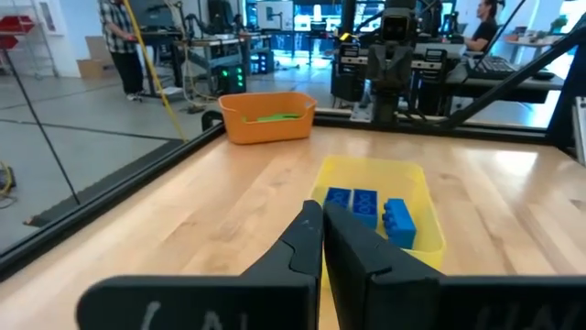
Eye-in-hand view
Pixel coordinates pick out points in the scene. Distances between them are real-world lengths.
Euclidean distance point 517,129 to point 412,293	798 millimeters
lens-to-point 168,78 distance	5185 millimeters
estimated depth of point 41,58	5005 millimeters
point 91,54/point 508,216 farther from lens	point 91,54
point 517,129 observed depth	665 millimeters
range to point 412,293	42 millimeters
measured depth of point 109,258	318 millimeters
